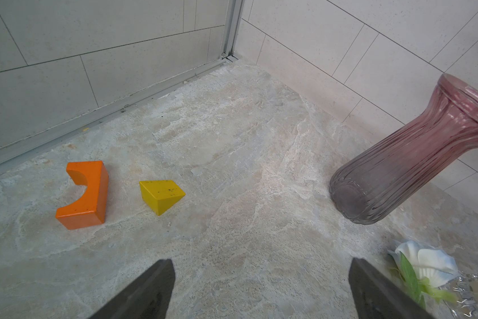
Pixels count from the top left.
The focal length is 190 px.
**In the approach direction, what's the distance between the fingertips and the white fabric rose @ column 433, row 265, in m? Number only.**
0.12

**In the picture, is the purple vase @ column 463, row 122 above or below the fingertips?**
above

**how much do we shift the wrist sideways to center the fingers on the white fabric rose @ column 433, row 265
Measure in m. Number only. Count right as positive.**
+0.25

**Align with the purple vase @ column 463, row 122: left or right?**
right

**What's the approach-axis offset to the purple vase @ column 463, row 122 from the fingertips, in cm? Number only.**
12

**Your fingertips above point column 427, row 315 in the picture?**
yes

